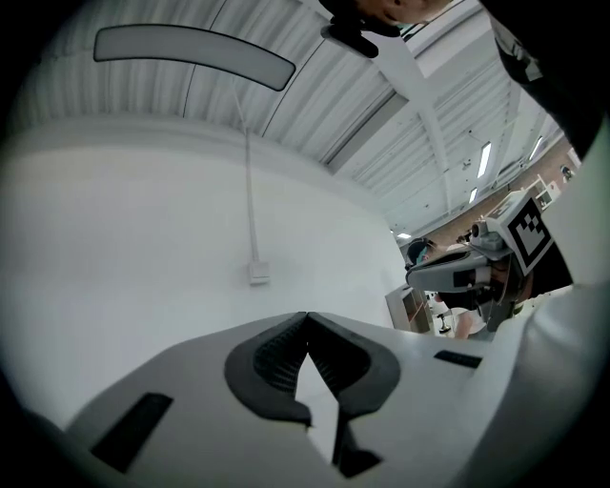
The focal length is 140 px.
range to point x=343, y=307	30.1 inches
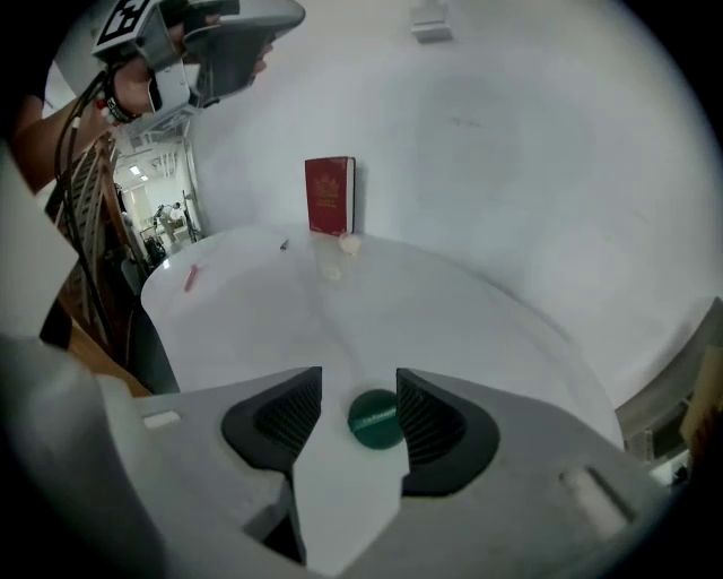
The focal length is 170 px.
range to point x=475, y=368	7.1 inches
